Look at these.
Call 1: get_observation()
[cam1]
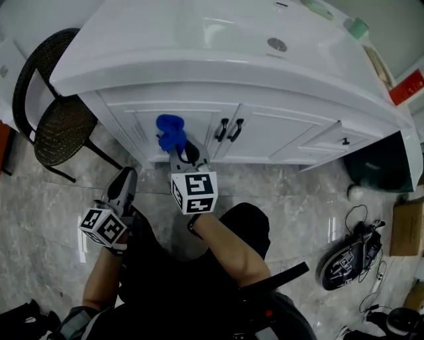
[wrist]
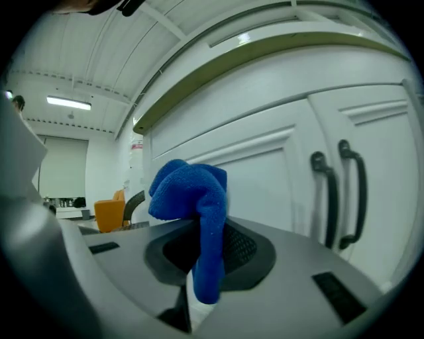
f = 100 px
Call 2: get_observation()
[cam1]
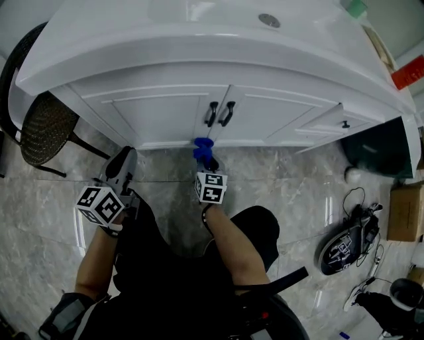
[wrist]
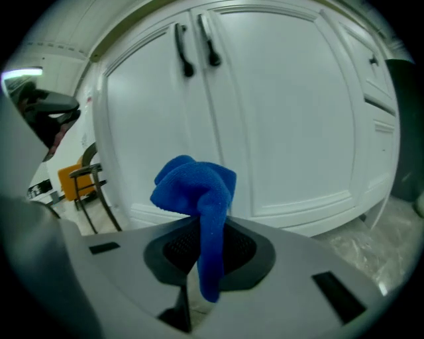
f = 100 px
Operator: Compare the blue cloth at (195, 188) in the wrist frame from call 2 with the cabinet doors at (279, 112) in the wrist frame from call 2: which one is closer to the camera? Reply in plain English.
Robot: The blue cloth is the nearer one.
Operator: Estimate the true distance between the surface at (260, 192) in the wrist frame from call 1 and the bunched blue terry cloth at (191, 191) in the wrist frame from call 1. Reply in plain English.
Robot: 7.8 cm
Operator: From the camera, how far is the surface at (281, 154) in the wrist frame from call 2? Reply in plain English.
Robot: Approximately 11.6 cm.
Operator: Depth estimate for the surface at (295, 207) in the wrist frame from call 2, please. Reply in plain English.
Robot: Roughly 12.9 cm from the viewpoint.
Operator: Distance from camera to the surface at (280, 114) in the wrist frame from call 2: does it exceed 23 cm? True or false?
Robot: false
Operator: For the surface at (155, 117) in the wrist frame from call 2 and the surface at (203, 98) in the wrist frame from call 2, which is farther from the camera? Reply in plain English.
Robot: My answer is the surface at (155, 117) in the wrist frame from call 2.
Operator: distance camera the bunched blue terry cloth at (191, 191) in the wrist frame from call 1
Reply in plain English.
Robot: Depth: 8.3 cm.
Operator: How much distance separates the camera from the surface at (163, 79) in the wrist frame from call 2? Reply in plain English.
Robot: It's 11.5 cm away.
